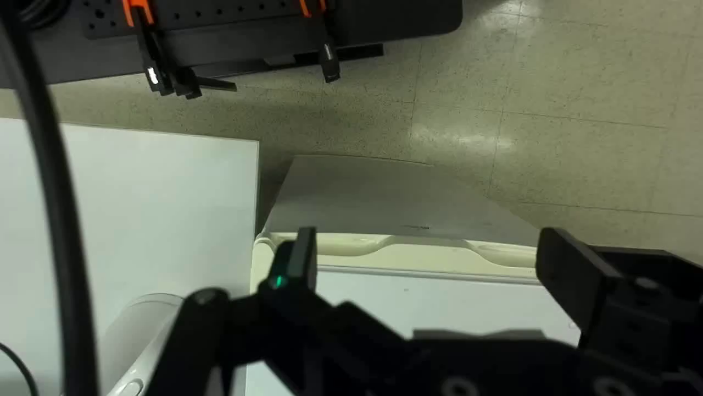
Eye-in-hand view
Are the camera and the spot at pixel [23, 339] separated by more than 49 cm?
Yes

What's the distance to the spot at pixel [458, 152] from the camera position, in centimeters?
149.5 cm

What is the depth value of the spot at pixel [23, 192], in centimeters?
62.9 cm

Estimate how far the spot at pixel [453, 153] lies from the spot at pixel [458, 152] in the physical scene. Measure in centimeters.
1.6 cm

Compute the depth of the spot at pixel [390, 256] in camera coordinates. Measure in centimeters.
53.0 cm

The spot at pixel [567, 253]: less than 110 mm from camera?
No

